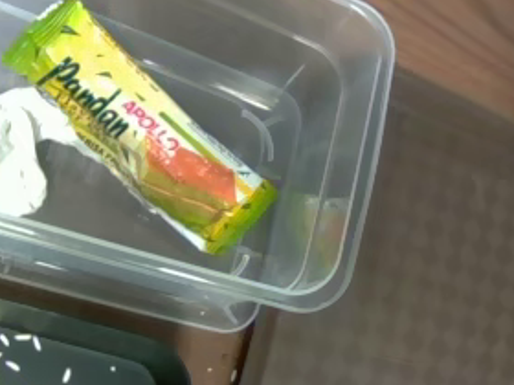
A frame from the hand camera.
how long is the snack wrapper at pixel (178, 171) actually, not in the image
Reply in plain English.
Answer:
Measured end to end, the snack wrapper at pixel (178, 171) is approximately 0.134 m.
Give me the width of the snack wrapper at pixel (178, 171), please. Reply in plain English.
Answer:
The physical width of the snack wrapper at pixel (178, 171) comes out to 0.044 m.
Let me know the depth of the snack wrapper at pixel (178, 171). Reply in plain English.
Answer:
The estimated depth of the snack wrapper at pixel (178, 171) from the camera is 0.297 m.
